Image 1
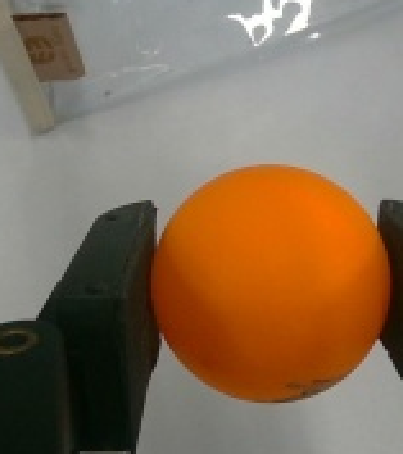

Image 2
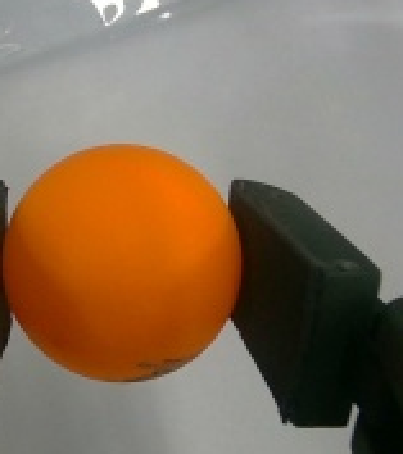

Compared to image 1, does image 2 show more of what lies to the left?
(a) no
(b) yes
a
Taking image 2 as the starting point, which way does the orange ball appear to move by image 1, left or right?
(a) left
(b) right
b
